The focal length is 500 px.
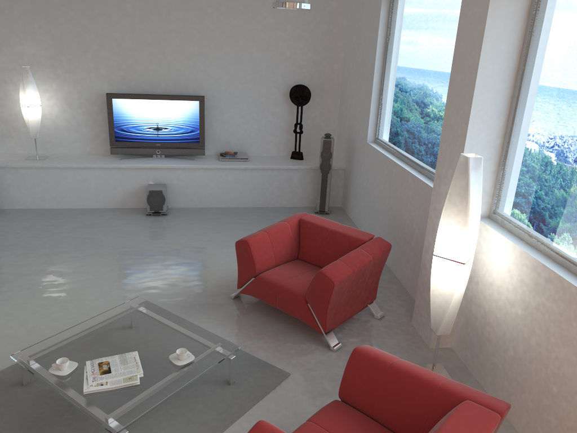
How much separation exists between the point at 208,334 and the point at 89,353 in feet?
2.78

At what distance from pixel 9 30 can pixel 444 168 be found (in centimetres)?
608

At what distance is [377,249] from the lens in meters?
4.50

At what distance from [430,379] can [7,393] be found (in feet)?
9.47

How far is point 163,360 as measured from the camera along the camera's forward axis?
350 centimetres

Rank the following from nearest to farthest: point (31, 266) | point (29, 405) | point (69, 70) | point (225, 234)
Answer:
point (29, 405) < point (31, 266) < point (225, 234) < point (69, 70)

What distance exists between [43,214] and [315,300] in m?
4.51

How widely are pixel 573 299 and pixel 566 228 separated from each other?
48 cm

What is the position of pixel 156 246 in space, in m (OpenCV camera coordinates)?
(-1.58, 0.36, 6.00)

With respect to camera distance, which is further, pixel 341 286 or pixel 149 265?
pixel 149 265

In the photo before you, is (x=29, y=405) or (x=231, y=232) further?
(x=231, y=232)

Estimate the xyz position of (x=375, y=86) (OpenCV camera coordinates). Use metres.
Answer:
(1.09, -1.63, 6.27)

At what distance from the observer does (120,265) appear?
18.0ft

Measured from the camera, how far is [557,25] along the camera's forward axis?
3185 millimetres

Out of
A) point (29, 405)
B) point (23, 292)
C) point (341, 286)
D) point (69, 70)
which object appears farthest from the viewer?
point (69, 70)

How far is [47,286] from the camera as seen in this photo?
4982 mm

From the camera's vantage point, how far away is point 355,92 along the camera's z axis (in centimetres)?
699

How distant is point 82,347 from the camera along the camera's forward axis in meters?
3.59

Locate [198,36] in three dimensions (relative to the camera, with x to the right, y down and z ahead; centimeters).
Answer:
(-129, -256, 713)

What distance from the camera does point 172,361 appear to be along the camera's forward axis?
3.46 metres

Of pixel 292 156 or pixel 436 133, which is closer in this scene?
pixel 436 133

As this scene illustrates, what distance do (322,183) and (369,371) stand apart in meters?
4.47

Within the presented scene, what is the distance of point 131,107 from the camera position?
7.08 m
